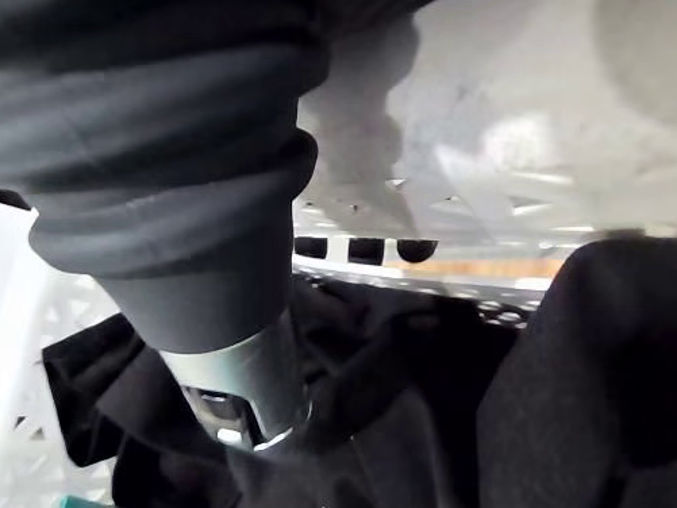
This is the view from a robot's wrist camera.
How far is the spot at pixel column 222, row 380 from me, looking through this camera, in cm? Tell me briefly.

7.0 cm or so.

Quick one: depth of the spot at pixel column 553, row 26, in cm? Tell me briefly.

Roughly 6.8 cm from the viewpoint.

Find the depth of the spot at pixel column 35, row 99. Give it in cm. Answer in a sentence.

That's 4.2 cm.

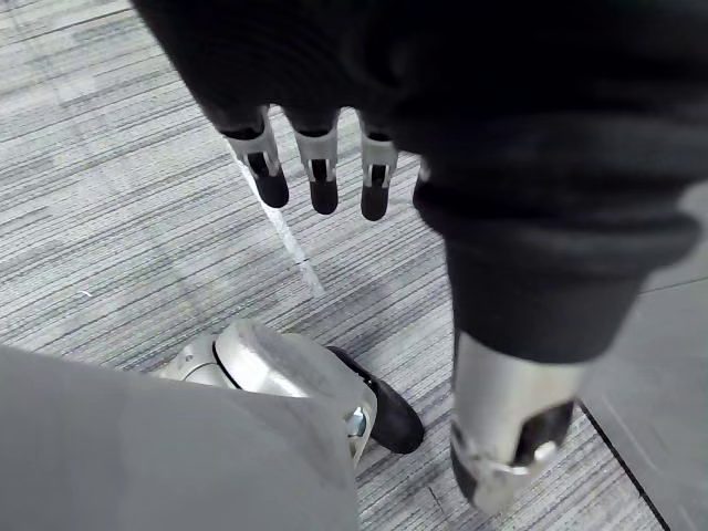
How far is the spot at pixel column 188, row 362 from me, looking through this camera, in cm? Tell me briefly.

18.3 cm or so.

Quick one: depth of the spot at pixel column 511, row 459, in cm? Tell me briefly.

Roughly 10.4 cm from the viewpoint.

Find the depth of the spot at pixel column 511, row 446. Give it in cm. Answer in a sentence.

That's 10.2 cm.

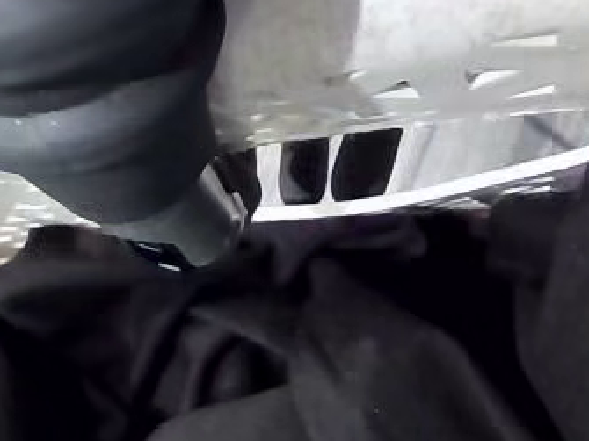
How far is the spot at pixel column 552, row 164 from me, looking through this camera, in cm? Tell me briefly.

12.6 cm or so.

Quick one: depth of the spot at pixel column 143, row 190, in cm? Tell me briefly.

Roughly 6.8 cm from the viewpoint.

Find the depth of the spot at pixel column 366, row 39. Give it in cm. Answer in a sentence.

That's 6.6 cm.

